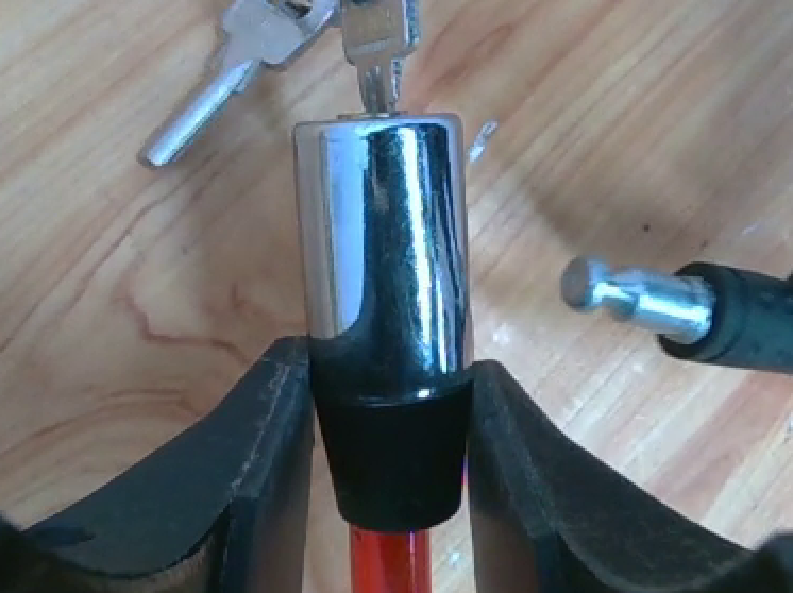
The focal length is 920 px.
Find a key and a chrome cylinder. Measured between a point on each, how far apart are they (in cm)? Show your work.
Key: at (377, 22), depth ≈ 13.8 cm
Chrome cylinder: at (377, 162), depth ≈ 12.5 cm
Gap in the image plane ≈ 2.2 cm
Depth gap = 13.8 − 12.5 = 1.3 cm
Distance = √(gap in the image plane² + depth gap²) = √(2.2² + 1.3²) = 2.6 cm
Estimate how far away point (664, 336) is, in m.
0.15
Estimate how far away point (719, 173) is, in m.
0.20
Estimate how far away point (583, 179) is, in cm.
18.5
